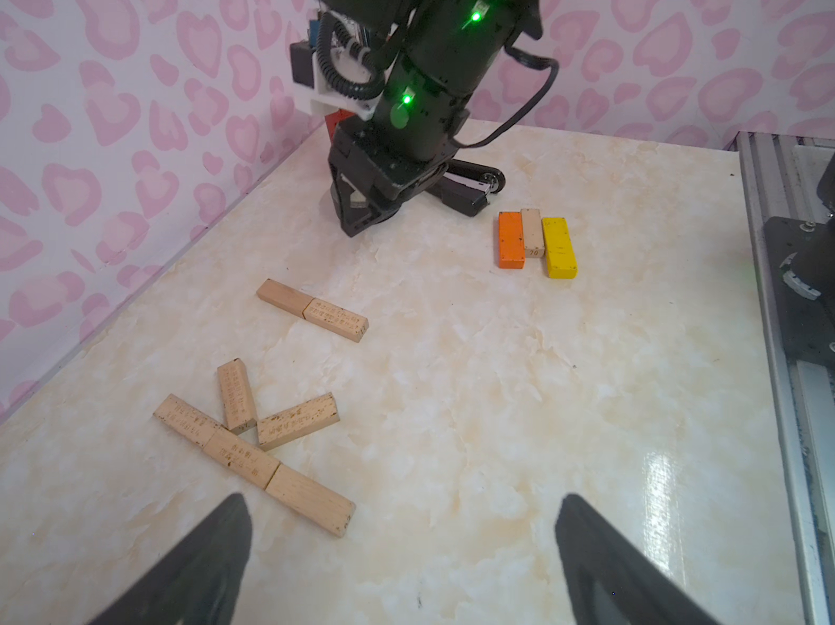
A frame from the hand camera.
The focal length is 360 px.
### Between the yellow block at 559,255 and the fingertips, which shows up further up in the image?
The yellow block at 559,255

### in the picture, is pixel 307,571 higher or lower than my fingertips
Lower

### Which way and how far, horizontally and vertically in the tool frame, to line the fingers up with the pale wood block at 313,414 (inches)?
Left by 3.4 inches; down by 5.9 inches

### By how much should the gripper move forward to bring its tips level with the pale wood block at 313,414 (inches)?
Approx. 7.9 inches

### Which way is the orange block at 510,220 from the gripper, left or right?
Right

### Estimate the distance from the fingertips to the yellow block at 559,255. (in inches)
Approx. 15.5 inches

